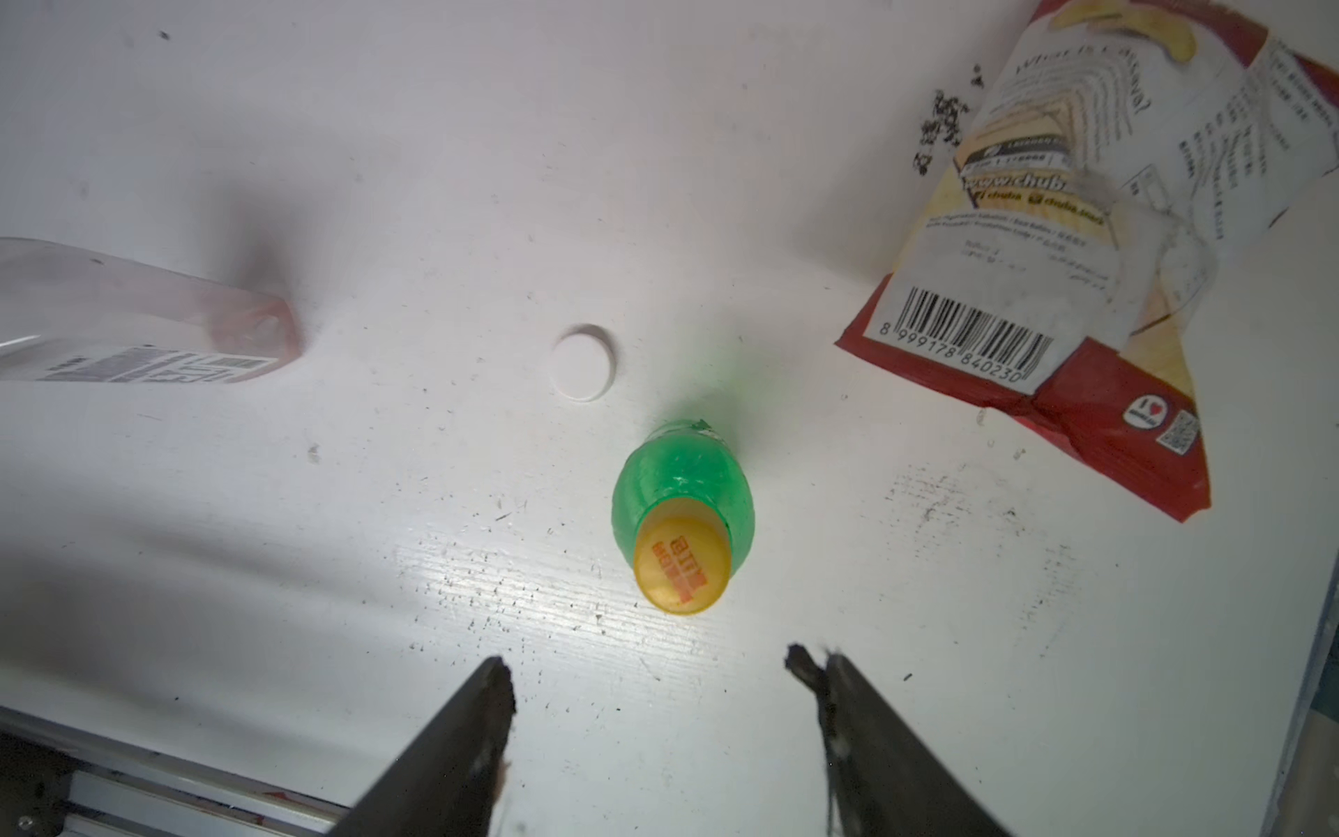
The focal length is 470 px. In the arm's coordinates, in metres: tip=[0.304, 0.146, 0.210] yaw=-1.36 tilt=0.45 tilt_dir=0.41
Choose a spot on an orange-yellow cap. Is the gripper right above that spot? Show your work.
Orange-yellow cap: pixel (681, 553)
Where the gripper would land: (682, 595)
Offset right in the image ≈ -0.001 m
Offset up in the image ≈ 0.011 m
Image right, in the arm's axes = (cos(yaw), sin(yaw)) = (cos(-1.36), sin(-1.36)) = (0.209, -0.978)
Image up, in the arm's axes = (-sin(yaw), cos(yaw)) = (0.978, 0.209)
Move = offset right * image right + offset up * image up = -0.001 * (0.209, -0.978) + 0.011 * (0.978, 0.209) = (0.011, 0.003) m
New position = tip + move = (0.304, 0.146) + (0.011, 0.003) = (0.315, 0.149) m
Distance to move = sqrt(0.011^2 + 0.003^2) = 0.011 m
Lined up (within 0.02 m)? 0.011 < 0.02, so yes
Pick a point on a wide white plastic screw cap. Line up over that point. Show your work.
Wide white plastic screw cap: pixel (583, 358)
Where the gripper would land: (682, 595)
Offset right in the image ≈ -0.071 m
Offset up in the image ≈ 0.076 m
Image right, in the arm's axes = (cos(yaw), sin(yaw)) = (cos(-1.36), sin(-1.36)) = (0.209, -0.978)
Image up, in the arm's axes = (-sin(yaw), cos(yaw)) = (0.978, 0.209)
Move = offset right * image right + offset up * image up = -0.071 * (0.209, -0.978) + 0.076 * (0.978, 0.209) = (0.059, 0.085) m
New position = tip + move = (0.304, 0.146) + (0.059, 0.085) = (0.363, 0.231) m
Distance to move = sqrt(0.059^2 + 0.085^2) = 0.103 m
Lined up to begin with (within 0.02 m)? 0.103 >= 0.02, so no
